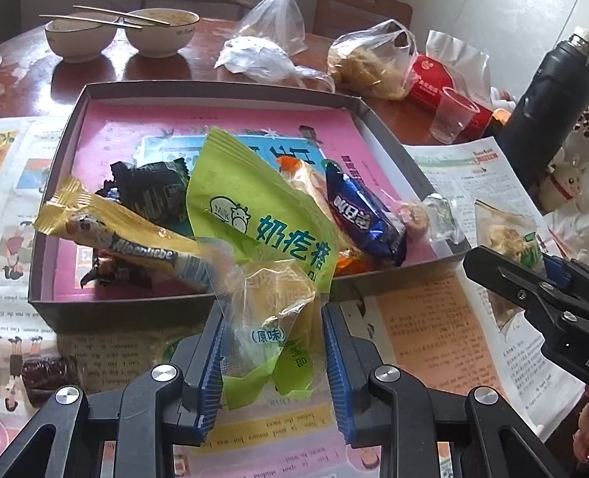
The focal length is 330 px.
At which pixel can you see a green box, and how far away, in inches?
I can't find the green box in this picture.

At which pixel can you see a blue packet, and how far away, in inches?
<364, 216>, 8.0 in

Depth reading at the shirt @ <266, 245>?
I can't find the shirt in this picture.

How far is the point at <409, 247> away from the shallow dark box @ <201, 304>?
Straight line: 6.4 in.

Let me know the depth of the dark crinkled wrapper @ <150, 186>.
I'd say 6.9 in.

